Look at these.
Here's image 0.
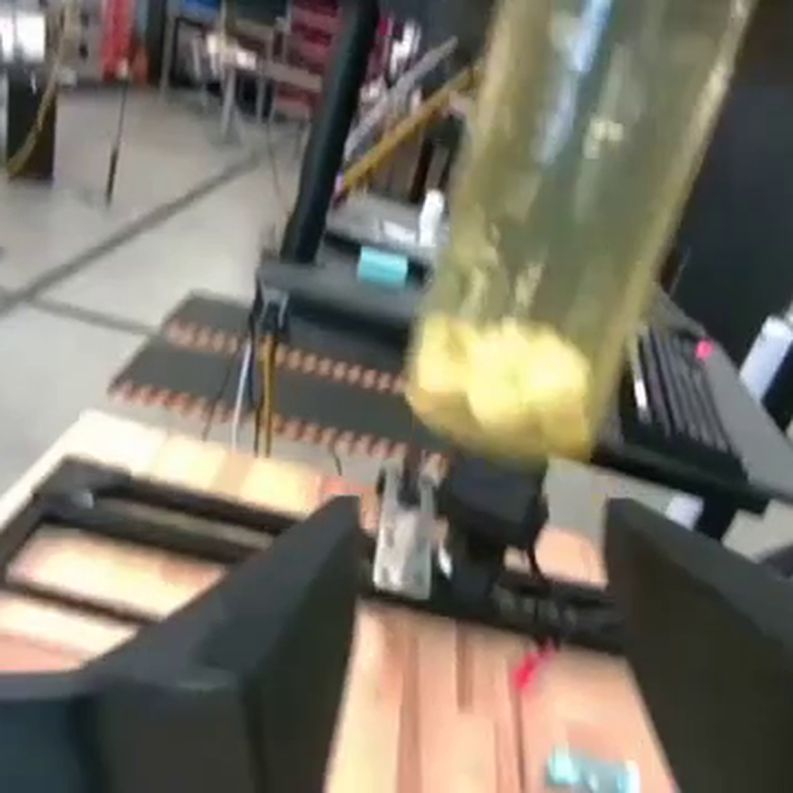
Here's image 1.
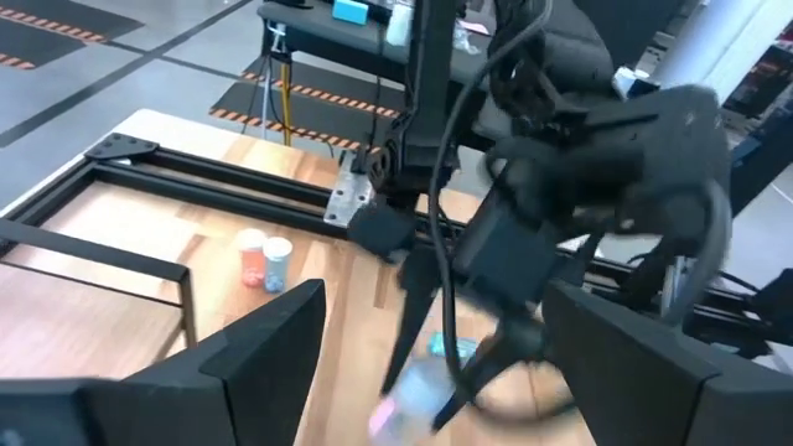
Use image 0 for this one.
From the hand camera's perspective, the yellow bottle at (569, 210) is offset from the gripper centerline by two inches up.
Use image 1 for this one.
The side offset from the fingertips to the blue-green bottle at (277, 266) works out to five inches to the left.
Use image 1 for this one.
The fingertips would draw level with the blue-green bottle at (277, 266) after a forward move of eleven inches.
